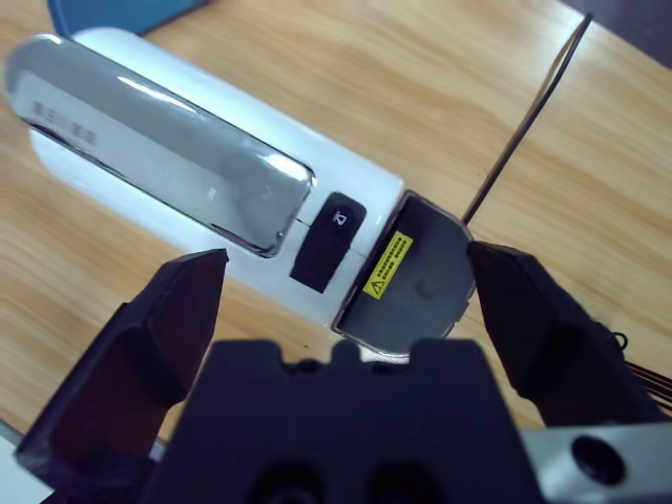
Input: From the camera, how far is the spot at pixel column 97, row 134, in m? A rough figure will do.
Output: 0.15 m.
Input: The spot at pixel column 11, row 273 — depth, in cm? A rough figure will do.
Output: 39 cm.
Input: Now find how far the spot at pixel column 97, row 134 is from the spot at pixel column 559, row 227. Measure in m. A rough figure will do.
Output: 0.42 m.
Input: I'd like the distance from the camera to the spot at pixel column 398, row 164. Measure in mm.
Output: 363 mm.
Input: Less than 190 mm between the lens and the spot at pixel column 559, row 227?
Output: No.
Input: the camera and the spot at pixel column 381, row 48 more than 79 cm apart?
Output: No.
